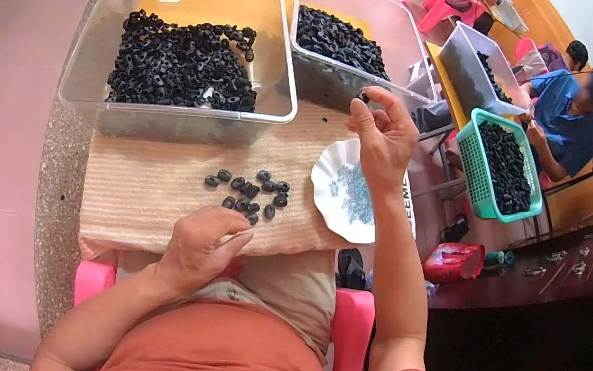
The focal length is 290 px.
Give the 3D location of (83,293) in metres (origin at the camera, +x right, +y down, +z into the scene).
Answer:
(-0.296, 0.164, 0.314)

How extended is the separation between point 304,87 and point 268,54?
0.348 feet

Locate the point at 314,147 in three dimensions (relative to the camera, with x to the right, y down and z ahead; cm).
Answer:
(3.2, -6.8, 52.2)

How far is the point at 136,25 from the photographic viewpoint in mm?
423

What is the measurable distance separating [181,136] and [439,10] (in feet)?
6.692

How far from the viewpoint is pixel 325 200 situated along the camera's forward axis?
488mm

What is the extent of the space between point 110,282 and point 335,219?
1.227 feet

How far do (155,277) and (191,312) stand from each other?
7.6 centimetres

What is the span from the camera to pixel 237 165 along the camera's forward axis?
0.455m

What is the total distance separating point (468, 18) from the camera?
150.7 centimetres

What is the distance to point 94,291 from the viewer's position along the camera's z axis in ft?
1.060

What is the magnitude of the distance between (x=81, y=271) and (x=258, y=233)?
0.278 metres

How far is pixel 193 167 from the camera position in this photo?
0.424 m

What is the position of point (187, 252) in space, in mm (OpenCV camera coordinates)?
(-122, 79, 311)

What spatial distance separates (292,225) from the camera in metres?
0.463

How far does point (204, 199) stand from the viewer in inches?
16.68

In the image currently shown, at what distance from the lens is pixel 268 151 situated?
0.482m
